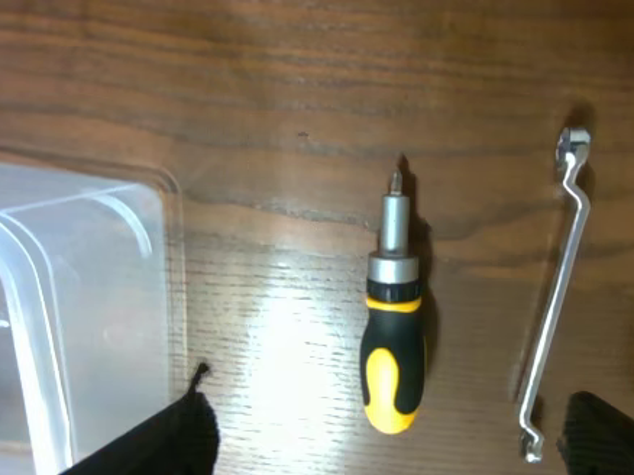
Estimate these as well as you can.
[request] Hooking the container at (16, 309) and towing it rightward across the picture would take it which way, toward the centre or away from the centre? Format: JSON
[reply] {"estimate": "toward the centre"}
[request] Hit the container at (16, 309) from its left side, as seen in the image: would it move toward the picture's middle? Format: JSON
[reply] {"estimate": "yes"}
